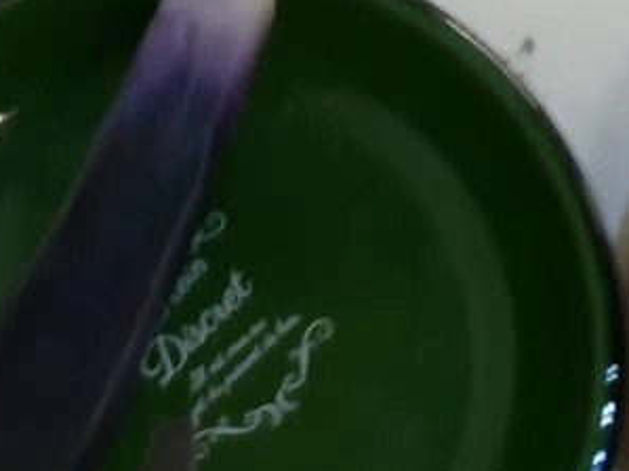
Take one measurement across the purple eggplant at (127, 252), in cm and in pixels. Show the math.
True span ≈ 3.2 cm
Edges: (59, 218), (174, 276)
Span in pixels = √((174 - 59)² + (276 - 218)²) = 129 px
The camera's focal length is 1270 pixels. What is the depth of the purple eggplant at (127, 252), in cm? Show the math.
Depth = focal length × true span / span in pixels = 1270 × 3.2 / 129 = 31.5 cm
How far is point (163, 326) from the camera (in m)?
0.354
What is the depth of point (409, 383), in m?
0.343
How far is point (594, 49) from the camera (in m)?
0.367
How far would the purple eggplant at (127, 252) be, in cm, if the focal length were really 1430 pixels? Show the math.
Depth = focal length × true span / span in pixels = 1430 × 3.2 / 129 = 35.5 cm
